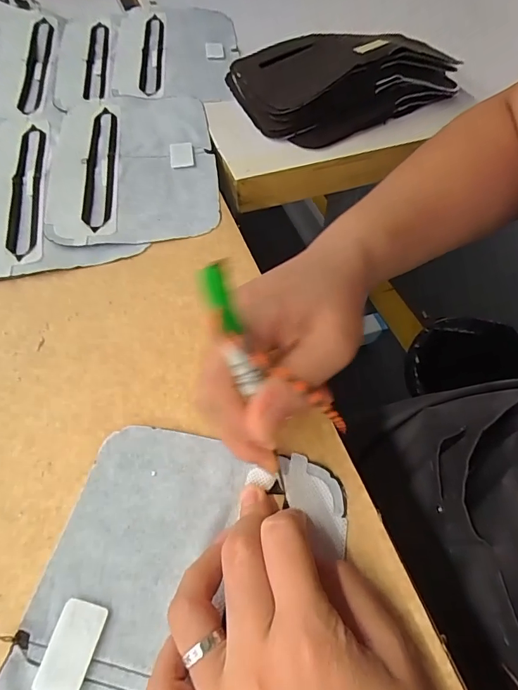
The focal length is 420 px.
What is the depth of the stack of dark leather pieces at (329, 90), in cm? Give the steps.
Endpoints: (261, 134), (453, 57)
Physical span ≈ 19.4 cm
Span in the image = √((453 - 261)² + (134 - 57)²) = 207 px
Distance = focal length · physical span / span in the image = 420 · 19.4 / 207 = 39.4 cm
